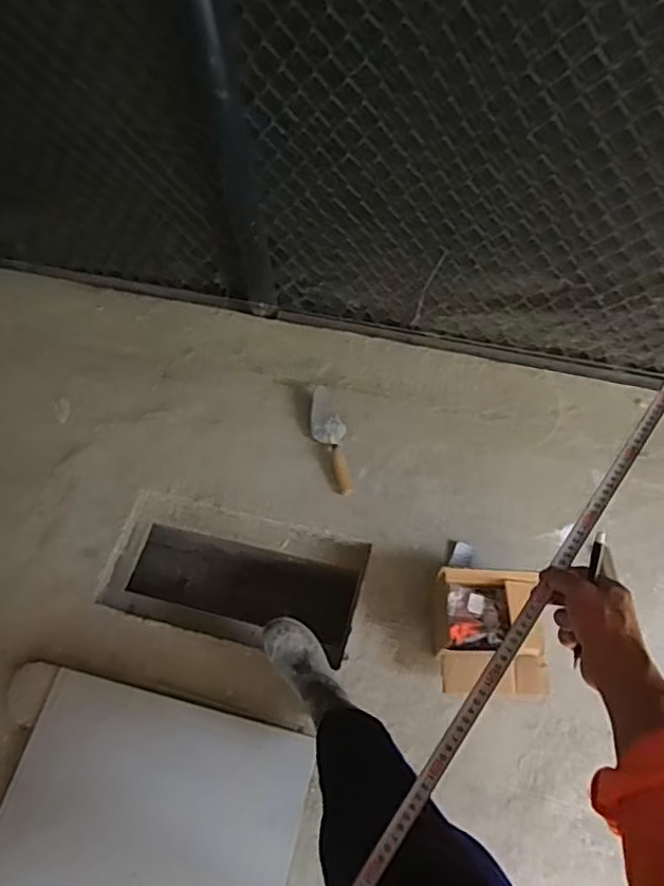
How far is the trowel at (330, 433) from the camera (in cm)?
160.4
